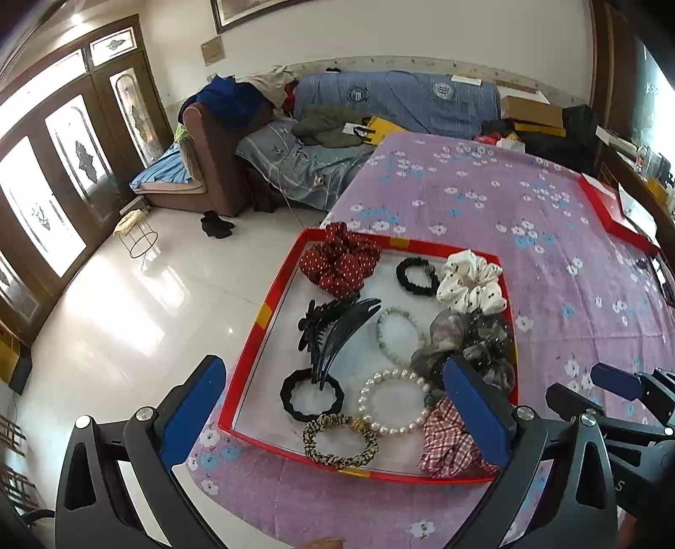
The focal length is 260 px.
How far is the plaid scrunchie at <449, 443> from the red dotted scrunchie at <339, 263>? Roughly 21.7cm
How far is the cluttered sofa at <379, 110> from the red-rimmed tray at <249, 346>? Roughly 168.8cm
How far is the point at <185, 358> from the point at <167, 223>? Roughly 152.1cm
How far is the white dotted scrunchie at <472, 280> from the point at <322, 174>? Roughly 121.2cm
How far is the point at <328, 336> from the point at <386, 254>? Roughly 14.4cm
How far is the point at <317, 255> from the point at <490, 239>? Roughly 26.7cm
